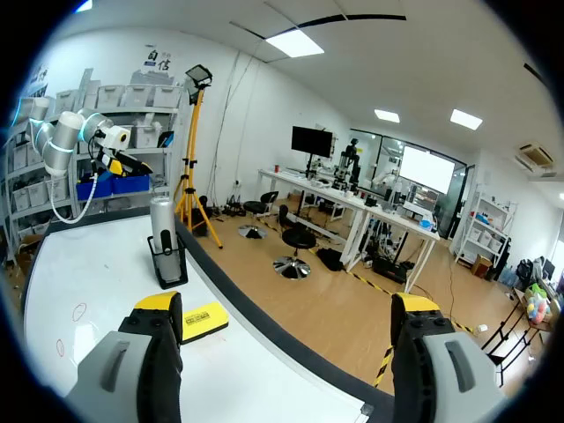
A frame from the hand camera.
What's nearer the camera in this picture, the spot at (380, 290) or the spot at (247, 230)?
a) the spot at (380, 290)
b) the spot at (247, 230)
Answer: a) the spot at (380, 290)
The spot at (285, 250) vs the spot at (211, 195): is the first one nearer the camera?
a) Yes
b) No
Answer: a) Yes
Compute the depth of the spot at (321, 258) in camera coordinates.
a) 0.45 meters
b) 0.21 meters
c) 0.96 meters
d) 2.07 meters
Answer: d) 2.07 meters
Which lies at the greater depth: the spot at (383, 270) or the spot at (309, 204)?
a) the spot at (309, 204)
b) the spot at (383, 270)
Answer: a) the spot at (309, 204)
